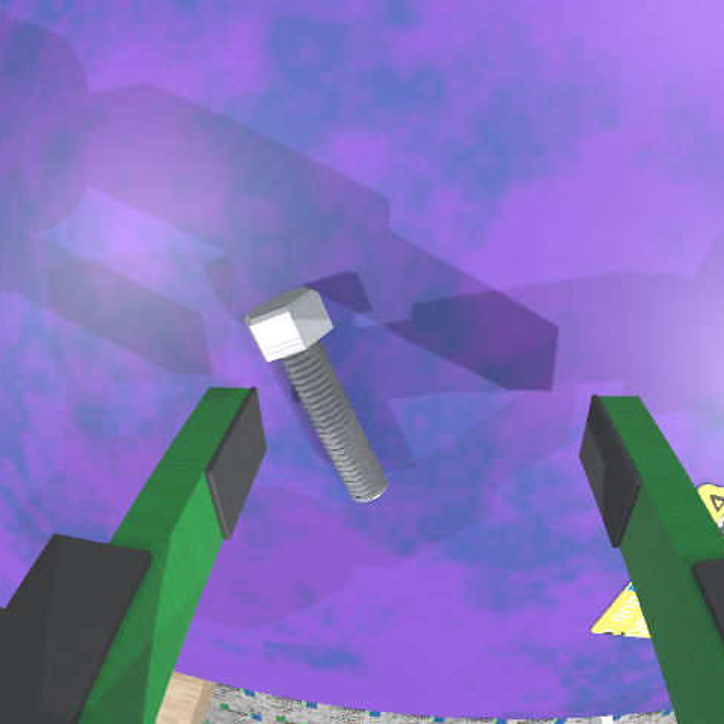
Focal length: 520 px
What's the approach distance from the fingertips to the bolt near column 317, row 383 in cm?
about 0.6 cm

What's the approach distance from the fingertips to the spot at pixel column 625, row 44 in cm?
about 2.1 cm

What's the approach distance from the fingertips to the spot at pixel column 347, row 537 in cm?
about 1.8 cm

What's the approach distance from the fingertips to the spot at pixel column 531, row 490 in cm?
about 1.8 cm

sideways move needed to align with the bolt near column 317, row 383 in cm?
2.7 cm to the left

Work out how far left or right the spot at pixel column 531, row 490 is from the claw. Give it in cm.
3.5 cm to the right

